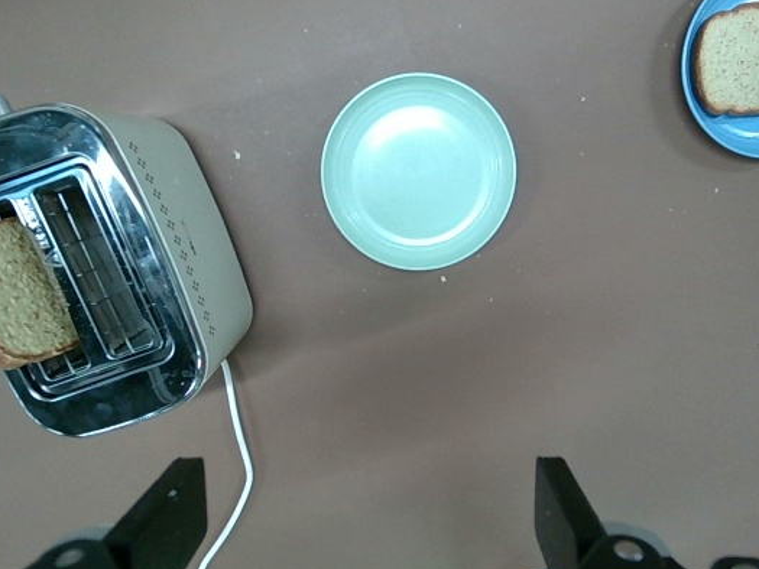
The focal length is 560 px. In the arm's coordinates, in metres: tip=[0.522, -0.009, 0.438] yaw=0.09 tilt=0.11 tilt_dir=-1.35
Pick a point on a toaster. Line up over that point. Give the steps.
Toaster: pixel (109, 189)
Spot straight below the gripper: (392, 233)
Offset right in the image ≈ -0.203 m
Offset up in the image ≈ 0.066 m
Image right, in the arm's axes = (cos(yaw), sin(yaw)) = (cos(0.09), sin(0.09)) = (0.996, 0.090)
Image up, in the arm's axes = (-sin(yaw), cos(yaw)) = (-0.090, 0.996)
Move = offset right * image right + offset up * image up = -0.203 * (0.996, 0.090) + 0.066 * (-0.090, 0.996) = (-0.208, 0.047) m
Goal = tip + move = (0.522, -0.009) + (-0.208, 0.047) = (0.314, 0.038) m
Distance to move = sqrt((-0.208)^2 + 0.047^2) = 0.213 m
Lined up already (within 0.02 m)? 0.213 >= 0.02, so no
